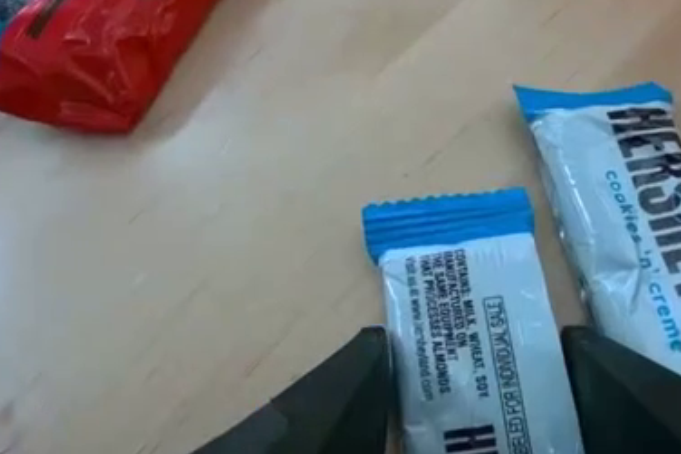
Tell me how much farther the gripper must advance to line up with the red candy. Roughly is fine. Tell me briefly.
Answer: Around 5 centimeters forward.
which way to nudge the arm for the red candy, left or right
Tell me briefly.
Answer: left
